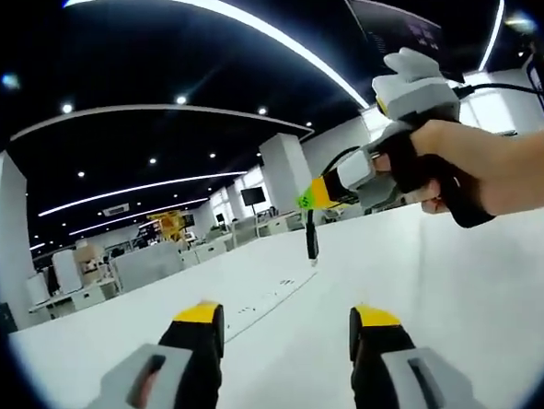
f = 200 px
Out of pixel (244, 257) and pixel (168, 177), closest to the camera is pixel (244, 257).
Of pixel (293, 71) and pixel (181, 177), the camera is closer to pixel (293, 71).
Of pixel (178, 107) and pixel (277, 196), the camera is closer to pixel (178, 107).
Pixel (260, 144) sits 4.9 m from the camera.
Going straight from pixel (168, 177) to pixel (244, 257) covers 5.0 m.
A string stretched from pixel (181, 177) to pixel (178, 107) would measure 3.0 m.
